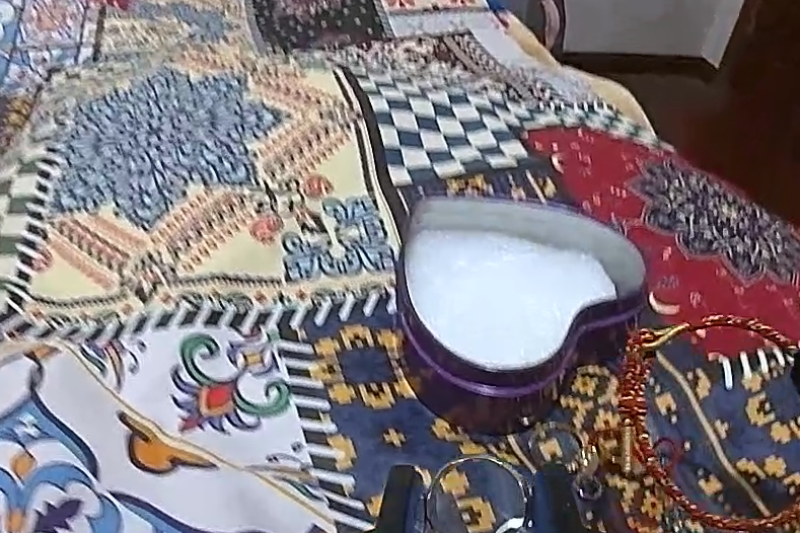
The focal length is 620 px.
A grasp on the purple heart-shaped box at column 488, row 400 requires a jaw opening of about 86 millimetres.
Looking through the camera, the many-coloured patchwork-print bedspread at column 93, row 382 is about 186 millimetres away.
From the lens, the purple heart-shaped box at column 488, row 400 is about 205 millimetres away.
